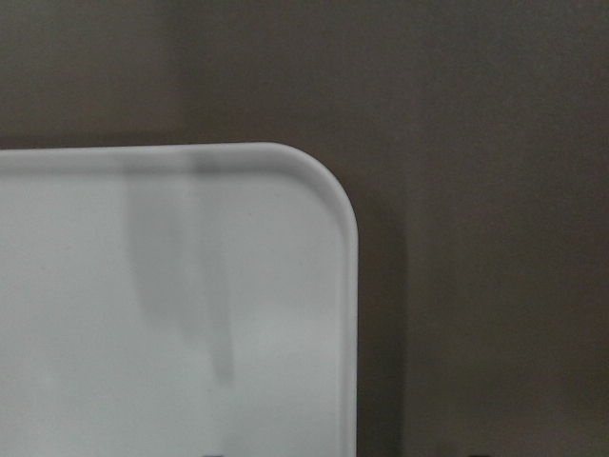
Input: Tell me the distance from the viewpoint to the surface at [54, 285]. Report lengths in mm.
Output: approximately 197 mm
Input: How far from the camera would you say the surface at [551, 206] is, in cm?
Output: approximately 14.9 cm
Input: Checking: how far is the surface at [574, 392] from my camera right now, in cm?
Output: approximately 15.5 cm
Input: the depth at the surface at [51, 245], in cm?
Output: approximately 19.6 cm
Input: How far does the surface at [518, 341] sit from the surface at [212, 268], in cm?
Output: approximately 11.8 cm
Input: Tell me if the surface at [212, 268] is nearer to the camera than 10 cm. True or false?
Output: false
